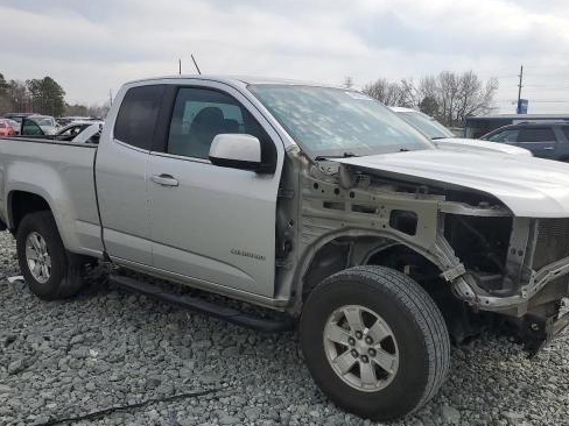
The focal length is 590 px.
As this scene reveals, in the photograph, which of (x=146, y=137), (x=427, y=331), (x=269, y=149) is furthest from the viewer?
(x=146, y=137)

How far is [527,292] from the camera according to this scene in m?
2.88

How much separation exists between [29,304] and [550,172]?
4.30 metres

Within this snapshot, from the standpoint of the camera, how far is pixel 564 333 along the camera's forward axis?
442 centimetres

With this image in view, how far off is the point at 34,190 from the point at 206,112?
6.34ft

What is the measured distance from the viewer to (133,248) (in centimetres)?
443

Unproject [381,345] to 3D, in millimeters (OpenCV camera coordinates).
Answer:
(518, 704, 3128)

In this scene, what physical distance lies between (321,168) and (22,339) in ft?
8.68

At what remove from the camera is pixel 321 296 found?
325 cm

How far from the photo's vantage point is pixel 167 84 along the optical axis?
14.3 feet

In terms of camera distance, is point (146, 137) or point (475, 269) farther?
point (146, 137)

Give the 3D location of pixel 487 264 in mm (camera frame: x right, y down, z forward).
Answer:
(1143, 291, 3309)

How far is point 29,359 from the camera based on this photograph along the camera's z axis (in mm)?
4041

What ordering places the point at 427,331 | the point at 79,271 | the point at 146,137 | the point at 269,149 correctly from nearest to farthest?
the point at 427,331 → the point at 269,149 → the point at 146,137 → the point at 79,271

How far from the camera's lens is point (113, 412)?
10.9 ft

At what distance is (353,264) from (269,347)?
1079mm

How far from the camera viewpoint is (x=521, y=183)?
292cm

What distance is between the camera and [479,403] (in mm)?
3423

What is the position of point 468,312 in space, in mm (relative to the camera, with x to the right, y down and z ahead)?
(1043, 566, 3336)

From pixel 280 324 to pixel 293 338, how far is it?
2.60ft

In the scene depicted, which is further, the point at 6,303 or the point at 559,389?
the point at 6,303

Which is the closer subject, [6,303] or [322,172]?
[322,172]

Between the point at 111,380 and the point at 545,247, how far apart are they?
2709 millimetres
